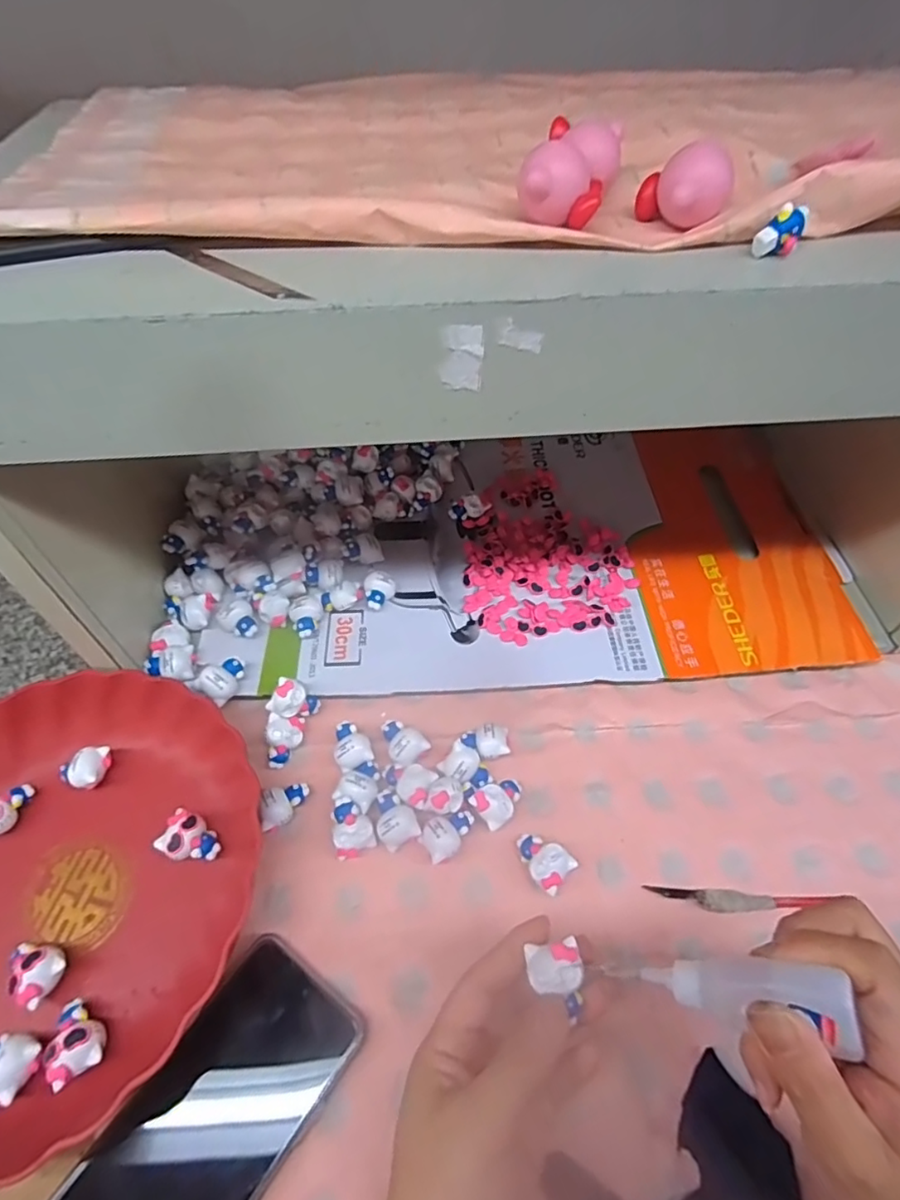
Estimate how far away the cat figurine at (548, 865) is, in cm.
35.0
